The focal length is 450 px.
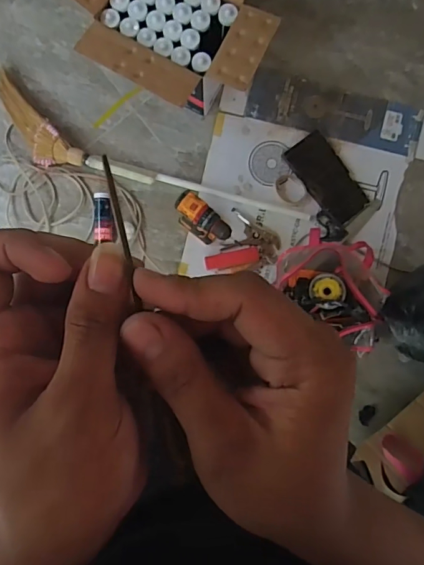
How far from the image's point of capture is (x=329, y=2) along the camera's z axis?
1311 mm

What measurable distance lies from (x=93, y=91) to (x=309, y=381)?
132.3cm

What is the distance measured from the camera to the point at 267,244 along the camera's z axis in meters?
1.28

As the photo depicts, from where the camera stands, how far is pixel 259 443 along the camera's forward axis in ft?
0.55

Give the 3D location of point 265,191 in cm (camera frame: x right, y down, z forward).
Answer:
(15.4, -26.3, 128.7)

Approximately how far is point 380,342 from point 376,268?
21.6 cm

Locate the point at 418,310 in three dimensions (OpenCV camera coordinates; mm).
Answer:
(503, 68, 1089)

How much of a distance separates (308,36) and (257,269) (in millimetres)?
691

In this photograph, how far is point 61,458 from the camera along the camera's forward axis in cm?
15.4

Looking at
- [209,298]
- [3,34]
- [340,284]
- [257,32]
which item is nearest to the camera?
[209,298]

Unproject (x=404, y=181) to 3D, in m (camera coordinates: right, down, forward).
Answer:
(0.564, -0.294, 1.304)

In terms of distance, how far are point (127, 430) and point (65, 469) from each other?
0.03 metres

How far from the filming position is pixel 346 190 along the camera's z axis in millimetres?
1279

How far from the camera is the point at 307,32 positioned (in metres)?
1.29

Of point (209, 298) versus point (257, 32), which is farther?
point (257, 32)

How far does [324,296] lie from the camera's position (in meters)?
1.20

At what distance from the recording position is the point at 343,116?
130.9cm

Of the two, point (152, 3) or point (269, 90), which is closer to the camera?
point (152, 3)

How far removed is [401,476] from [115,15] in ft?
4.22

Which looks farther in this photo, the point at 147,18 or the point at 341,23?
the point at 341,23

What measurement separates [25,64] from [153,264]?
684 millimetres

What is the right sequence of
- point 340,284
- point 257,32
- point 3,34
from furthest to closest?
point 3,34
point 340,284
point 257,32

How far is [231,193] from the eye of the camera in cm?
129.4
